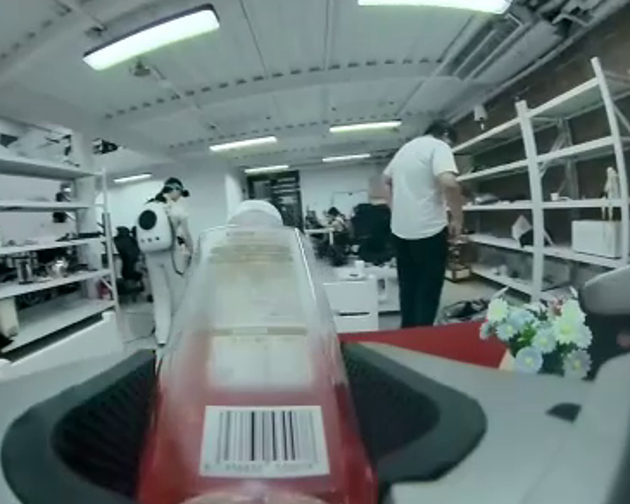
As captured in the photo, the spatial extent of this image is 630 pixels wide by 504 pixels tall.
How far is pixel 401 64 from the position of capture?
9.219ft

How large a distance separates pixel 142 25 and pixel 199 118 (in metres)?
2.268

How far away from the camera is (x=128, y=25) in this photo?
128.9 cm

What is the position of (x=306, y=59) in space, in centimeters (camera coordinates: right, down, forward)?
(0.7, -218.1, 252.7)

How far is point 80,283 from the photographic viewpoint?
8.565 feet

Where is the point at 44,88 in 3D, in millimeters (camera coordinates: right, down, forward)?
(-2985, -1837, 1551)

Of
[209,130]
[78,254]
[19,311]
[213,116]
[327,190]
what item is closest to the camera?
[19,311]

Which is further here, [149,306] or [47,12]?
[149,306]

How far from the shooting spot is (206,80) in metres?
2.536

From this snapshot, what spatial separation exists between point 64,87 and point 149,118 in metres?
1.231

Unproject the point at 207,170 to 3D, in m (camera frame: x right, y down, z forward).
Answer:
(-2.072, -1.619, 4.639)

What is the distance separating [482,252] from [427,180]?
9.469 ft

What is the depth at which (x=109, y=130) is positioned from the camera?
284.5 cm

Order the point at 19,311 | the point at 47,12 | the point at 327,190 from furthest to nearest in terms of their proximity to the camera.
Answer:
the point at 327,190 > the point at 19,311 > the point at 47,12

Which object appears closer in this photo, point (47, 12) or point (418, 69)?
point (47, 12)

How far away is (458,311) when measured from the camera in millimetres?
2425

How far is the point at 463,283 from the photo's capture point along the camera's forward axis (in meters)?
3.524

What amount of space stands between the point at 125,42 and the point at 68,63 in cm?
112.2

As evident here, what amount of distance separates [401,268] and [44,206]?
3272mm

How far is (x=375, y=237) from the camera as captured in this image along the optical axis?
12.888ft

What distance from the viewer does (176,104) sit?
278.9 cm

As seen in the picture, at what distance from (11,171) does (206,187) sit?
347.2 centimetres

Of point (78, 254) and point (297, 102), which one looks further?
point (297, 102)
